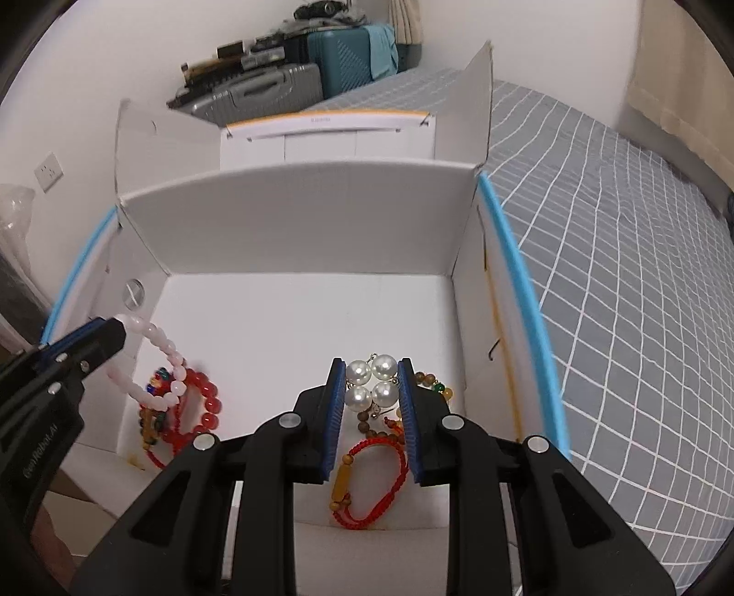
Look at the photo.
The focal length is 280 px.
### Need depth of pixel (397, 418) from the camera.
0.186 m

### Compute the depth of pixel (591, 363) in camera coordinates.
0.210 m

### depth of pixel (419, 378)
0.198 m

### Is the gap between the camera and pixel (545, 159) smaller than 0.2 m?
no

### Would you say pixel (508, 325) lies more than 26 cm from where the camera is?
no

